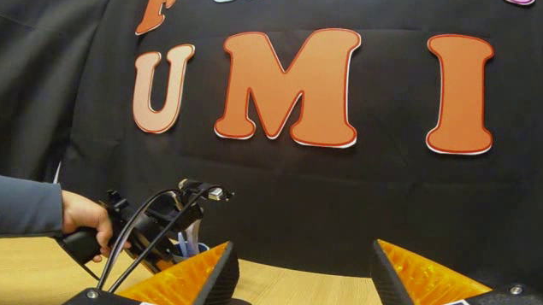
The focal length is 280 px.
**Question:** The point at 69,164 is it farther from camera than the point at 276,130? Write 1 for yes and 0 for no.
**Answer:** 1

**Question:** How far are the point at 315,4 and the point at 358,128 from each other?
**Answer:** 13.0 inches

**Question:** Along the viewing direction, how far away is the point at 302,187?
**Answer:** 21.6 inches

**Question:** Work out whether the point at 142,198 or the point at 317,113 is the more distant one.
**Answer:** the point at 142,198

**Question:** Could you work out the distance between the point at 69,164 and the point at 142,198?
**Answer:** 14.0 inches

**Question:** Is the point at 358,128 less than 9 inches away from where the picture was taken? Write 1 for yes and 0 for no.
**Answer:** 0

**Question:** How much distance separates the camera from the point at 315,4?
**Answer:** 20.2 inches

